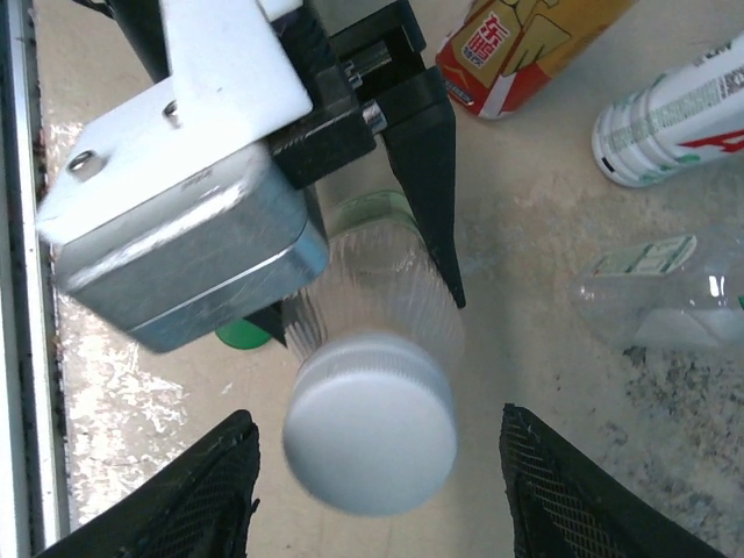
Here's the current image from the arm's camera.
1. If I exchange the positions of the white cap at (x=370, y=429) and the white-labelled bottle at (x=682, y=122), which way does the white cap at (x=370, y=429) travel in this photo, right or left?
right
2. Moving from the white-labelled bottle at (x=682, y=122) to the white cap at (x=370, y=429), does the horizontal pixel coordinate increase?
no
